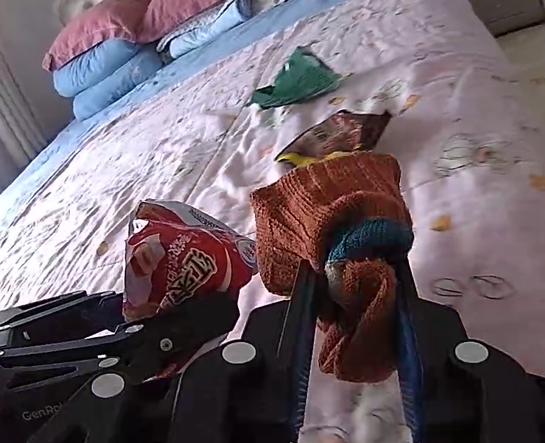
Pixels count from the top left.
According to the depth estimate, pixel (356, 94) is sixteen inches from the camera.
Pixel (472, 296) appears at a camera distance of seven inches.
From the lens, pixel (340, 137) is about thirteen inches away.
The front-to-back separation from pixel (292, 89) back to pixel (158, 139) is nine inches.
